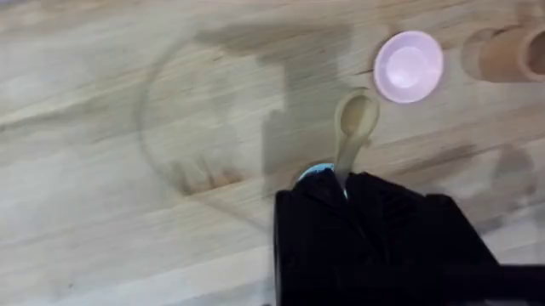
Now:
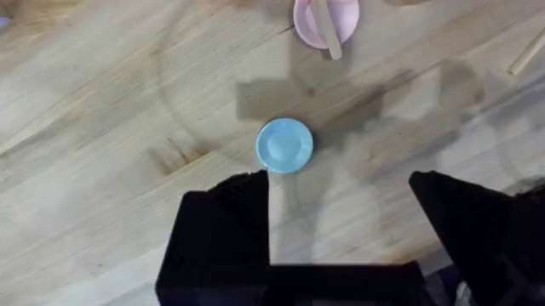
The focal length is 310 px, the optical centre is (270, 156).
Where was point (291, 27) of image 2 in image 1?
[368, 72]
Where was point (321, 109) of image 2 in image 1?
[375, 163]
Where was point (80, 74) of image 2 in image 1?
[125, 59]
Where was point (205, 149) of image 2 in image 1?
[238, 176]
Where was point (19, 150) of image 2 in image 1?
[19, 126]
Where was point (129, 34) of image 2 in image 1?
[195, 32]
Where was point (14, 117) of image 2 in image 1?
[29, 87]
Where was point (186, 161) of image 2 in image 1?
[212, 185]
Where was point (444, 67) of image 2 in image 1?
[504, 151]
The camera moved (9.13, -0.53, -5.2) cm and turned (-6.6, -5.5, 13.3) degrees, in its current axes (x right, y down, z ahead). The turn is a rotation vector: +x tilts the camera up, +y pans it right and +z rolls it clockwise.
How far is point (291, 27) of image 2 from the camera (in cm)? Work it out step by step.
In image 1: (368, 72)
Lens distortion: small
Without the rotation = (368, 72) rotated by (6.6, 5.5, -13.3) degrees = (378, 3)
Disparity in x = 378 − 291 = 87 px
Pixels from centre = 378 − 270 = 108 px
Depth = (focal length × move right − pixels from centre × move ahead) / disparity = (310 × 9.13 − 108 × (-5.2)) / 87 = (2830.3 − (-561.6)) / 87 = 3391.9 / 87 = 39.0 cm
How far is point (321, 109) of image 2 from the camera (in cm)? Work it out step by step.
In image 1: (375, 163)
Lens distortion: small
Without the rotation = (375, 163) rotated by (6.6, 5.5, -13.3) degrees = (405, 98)
Disparity in x = 405 − 321 = 84 px
Pixels from centre = 405 − 270 = 135 px
Depth = (focal length × move right − pixels from centre × move ahead) / disparity = (310 × 9.13 − 135 × (-5.2)) / 84 = (2830.3 − (-702)) / 84 = 3532.3 / 84 = 42.1 cm
